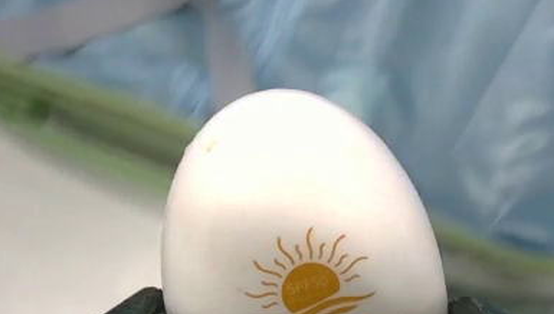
point (278, 159) depth from viewpoint (inches) = 4.7
point (169, 136) to point (432, 16) straight line (inches) = 7.1
point (157, 114) range from camera (inches) = 10.5
viewer distance to point (432, 16) (inches) = 14.3
